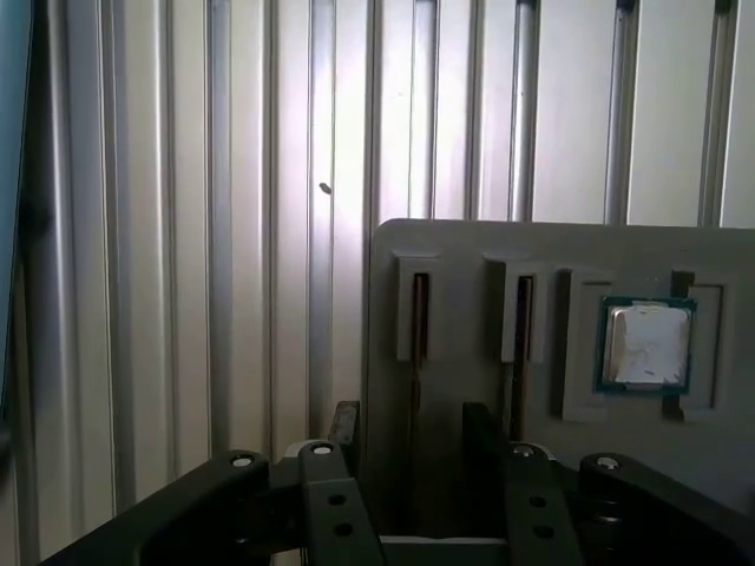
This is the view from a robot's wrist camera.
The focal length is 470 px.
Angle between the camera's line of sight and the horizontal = 86°
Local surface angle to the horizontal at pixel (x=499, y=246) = 6°
